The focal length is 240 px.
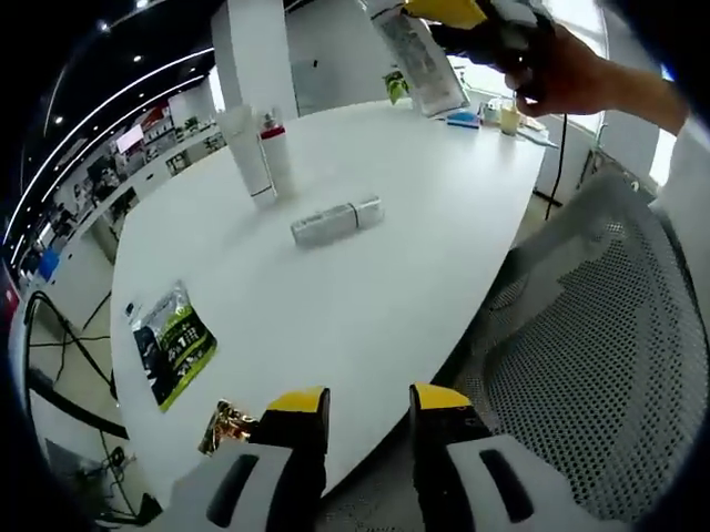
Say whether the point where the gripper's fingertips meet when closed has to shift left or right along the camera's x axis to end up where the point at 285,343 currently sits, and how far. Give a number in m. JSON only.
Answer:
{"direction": "left", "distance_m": 0.071}

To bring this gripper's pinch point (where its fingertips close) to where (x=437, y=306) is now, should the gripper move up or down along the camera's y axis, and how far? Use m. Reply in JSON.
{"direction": "up", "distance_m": 0.026}

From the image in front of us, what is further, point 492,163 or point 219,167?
point 219,167

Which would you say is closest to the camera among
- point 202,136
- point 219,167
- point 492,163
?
point 492,163

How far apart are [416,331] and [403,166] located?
35.6cm

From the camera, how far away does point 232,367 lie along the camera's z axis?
0.184 meters

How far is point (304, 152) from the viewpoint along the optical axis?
53.6 centimetres

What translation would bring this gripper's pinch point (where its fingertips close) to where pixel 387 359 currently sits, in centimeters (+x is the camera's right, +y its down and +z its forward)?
(2.0, 1.5, 6.2)

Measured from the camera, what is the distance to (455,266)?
248 millimetres

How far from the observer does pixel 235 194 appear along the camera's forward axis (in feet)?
1.364

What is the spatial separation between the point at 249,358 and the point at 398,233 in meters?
0.222

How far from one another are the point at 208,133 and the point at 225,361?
8.593ft

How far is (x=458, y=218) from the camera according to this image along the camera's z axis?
30.4cm

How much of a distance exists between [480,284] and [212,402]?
29.3 centimetres

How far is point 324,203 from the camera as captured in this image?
0.347 m

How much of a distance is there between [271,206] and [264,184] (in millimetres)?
41

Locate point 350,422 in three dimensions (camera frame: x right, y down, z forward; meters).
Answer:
(-0.012, 0.107, 0.154)

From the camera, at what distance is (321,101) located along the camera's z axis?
2441 mm

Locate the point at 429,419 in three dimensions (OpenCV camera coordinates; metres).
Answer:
(0.024, 0.052, 0.074)

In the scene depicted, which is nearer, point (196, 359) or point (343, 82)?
point (196, 359)

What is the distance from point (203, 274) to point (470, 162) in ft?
1.846

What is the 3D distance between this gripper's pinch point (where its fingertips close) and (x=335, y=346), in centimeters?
7.7

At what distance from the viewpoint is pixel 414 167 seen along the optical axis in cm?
42.1

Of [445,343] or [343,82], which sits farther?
[343,82]

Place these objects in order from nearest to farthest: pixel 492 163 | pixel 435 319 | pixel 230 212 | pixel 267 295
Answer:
pixel 435 319
pixel 267 295
pixel 230 212
pixel 492 163

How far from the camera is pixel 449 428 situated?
67 mm

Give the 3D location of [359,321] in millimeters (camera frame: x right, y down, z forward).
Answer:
(-6, 37, 211)
